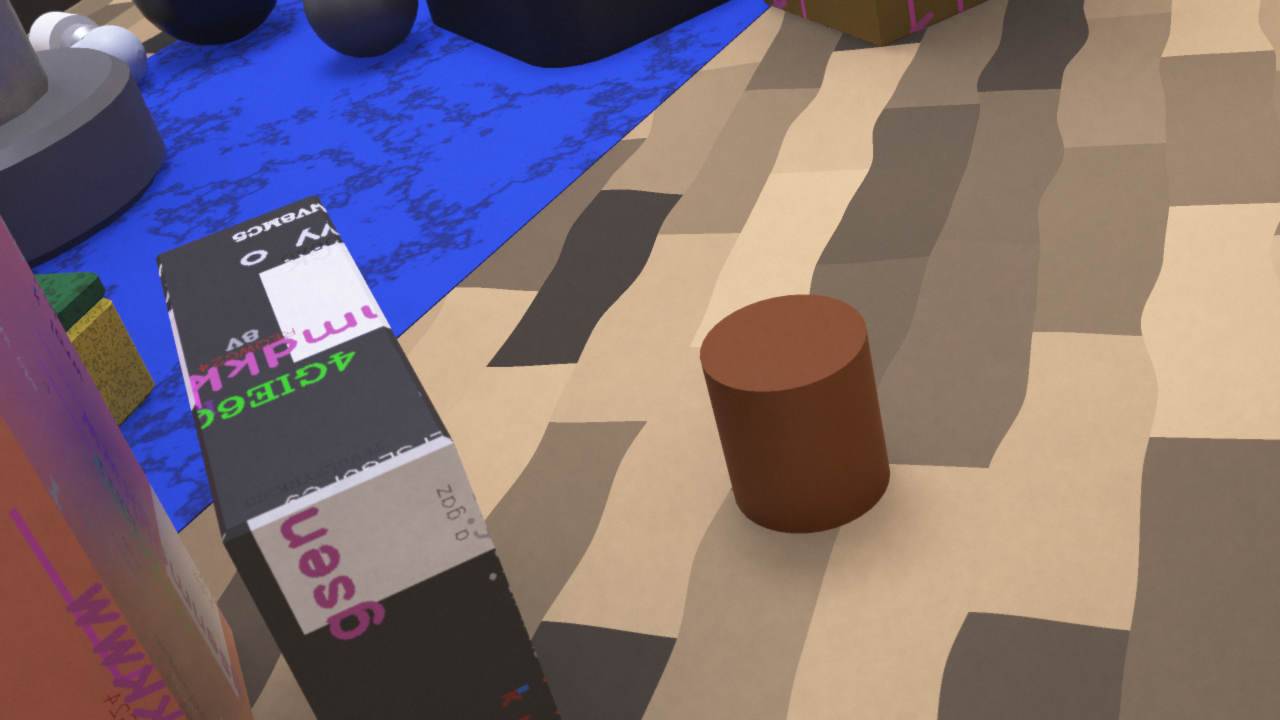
Question: Estimate depth: the box at pixel (342,482). Use a full sentence.
Answer: Looking through the camera, the box at pixel (342,482) is about 140 millimetres away.

Question: Find the depth of the cylinder at pixel (797,412). Use a full sentence.
Answer: The cylinder at pixel (797,412) is at a depth of 212 millimetres.

Question: camera to the surface at (1109,283) distance pls
Use a full sentence.
Answer: The range from the camera to the surface at (1109,283) is 265 millimetres.

Question: Distance of the surface at (125,517) from camera < 300 millimetres? Answer yes or no.
Answer: Yes.

Question: please estimate depth for the surface at (183,230)
Use a full sentence.
Answer: Seen from the camera, the surface at (183,230) lies at a depth of 392 millimetres.

